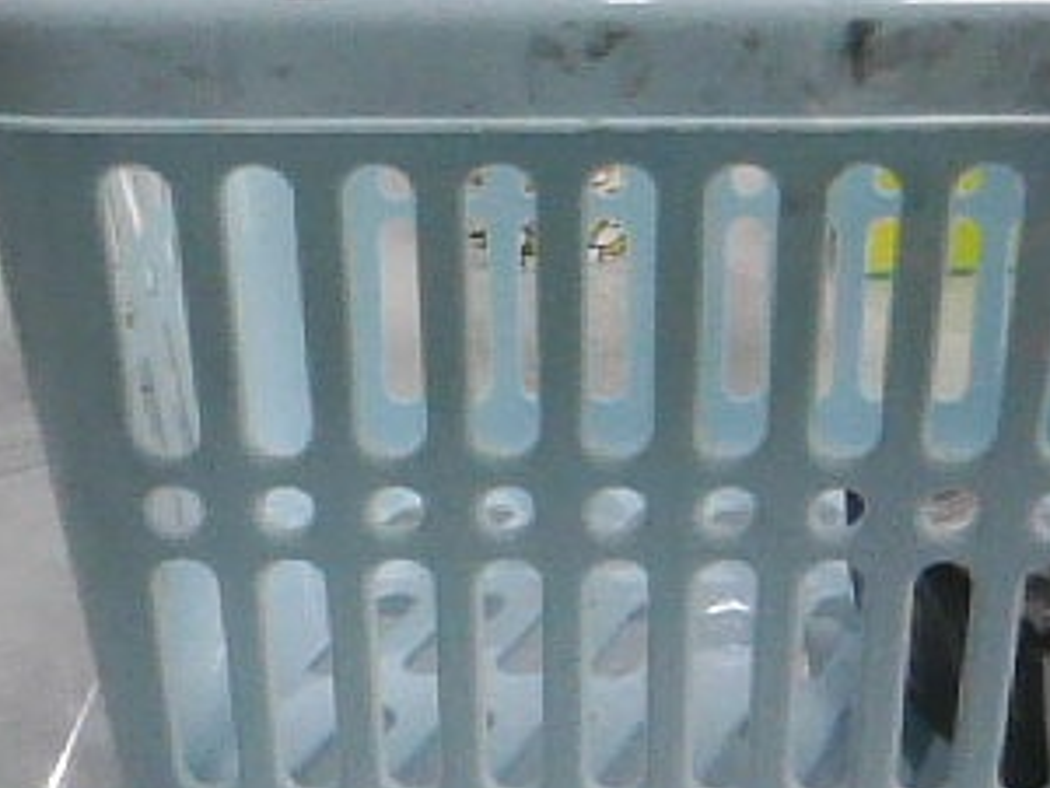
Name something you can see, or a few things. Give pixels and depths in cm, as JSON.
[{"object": "dark tissue pack", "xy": [1023, 765], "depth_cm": 32.6}]
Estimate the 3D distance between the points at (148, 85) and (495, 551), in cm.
10.2
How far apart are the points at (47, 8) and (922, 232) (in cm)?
13.4
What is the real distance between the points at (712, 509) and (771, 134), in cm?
6.8
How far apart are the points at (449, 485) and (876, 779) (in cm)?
10.0
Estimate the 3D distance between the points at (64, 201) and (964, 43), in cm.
14.1
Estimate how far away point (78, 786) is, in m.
0.37
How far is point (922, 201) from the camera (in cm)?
26.8
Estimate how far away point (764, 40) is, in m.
0.24
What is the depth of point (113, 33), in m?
0.24
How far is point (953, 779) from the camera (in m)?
0.32
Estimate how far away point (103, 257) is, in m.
0.28
